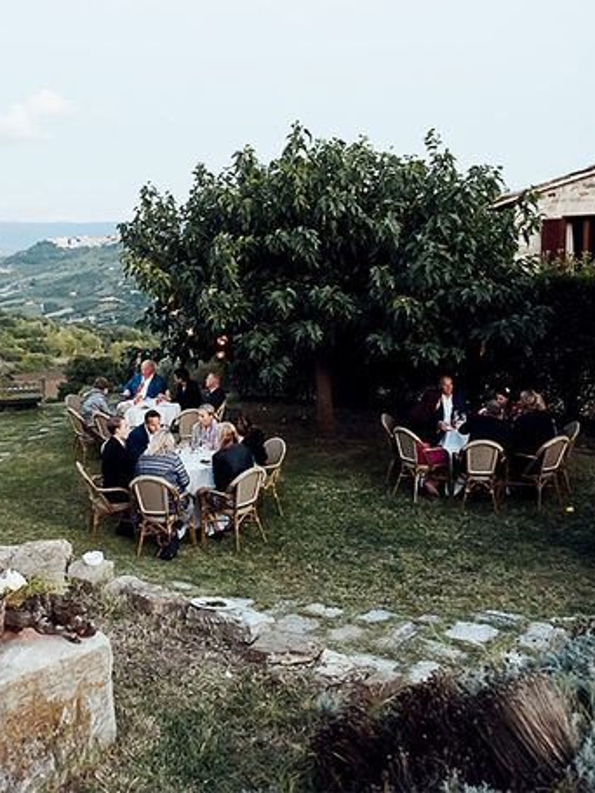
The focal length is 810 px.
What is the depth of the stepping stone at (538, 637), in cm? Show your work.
Opposite edges: (519, 634), (564, 634)
Physical span ≈ 31.9 cm
Span in pixels = 564 - 519 = 45 px
Depth = focal length * physical span / span in pixels = 810 * 31.9 / 45 = 574.2 cm
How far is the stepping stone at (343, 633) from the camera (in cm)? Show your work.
Opposite edges: (328, 638), (362, 628)
Physical span ≈ 25.6 cm
Span in pixels = sqrt((362 - 328)^2 + (638 - 628)^2) = 35 px
Depth = focal length * physical span / span in pixels = 810 * 25.6 / 35 = 592.5 cm
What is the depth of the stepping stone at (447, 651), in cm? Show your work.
Opposite edges: (422, 641), (466, 655)
Physical span ≈ 31.1 cm
Span in pixels = sqrt((466 - 422)^2 + (655 - 641)^2) = 46 px
Depth = focal length * physical span / span in pixels = 810 * 31.1 / 46 = 547.6 cm
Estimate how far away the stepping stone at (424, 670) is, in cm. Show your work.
Opposite edges: (410, 679), (439, 664)
Physical span ≈ 20.9 cm
Span in pixels = sqrt((439 - 410)^2 + (679 - 664)^2) = 33 px
Depth = focal length * physical span / span in pixels = 810 * 20.9 / 33 = 513.0 cm
